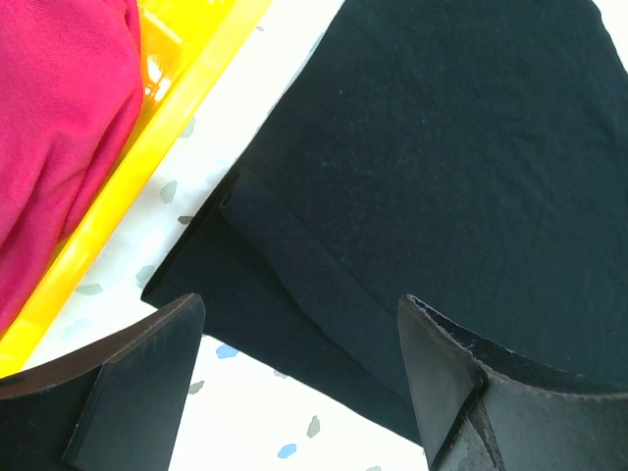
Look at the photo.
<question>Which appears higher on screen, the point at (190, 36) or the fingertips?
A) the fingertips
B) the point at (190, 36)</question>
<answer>B</answer>
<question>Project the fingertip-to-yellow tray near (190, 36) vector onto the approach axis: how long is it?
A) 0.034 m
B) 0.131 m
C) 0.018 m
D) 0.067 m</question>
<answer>B</answer>
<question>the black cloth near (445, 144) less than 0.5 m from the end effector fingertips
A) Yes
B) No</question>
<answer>A</answer>
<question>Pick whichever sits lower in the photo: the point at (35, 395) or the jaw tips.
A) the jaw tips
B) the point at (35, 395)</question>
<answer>B</answer>
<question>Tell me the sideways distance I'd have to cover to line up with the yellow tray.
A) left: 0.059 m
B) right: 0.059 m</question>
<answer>A</answer>
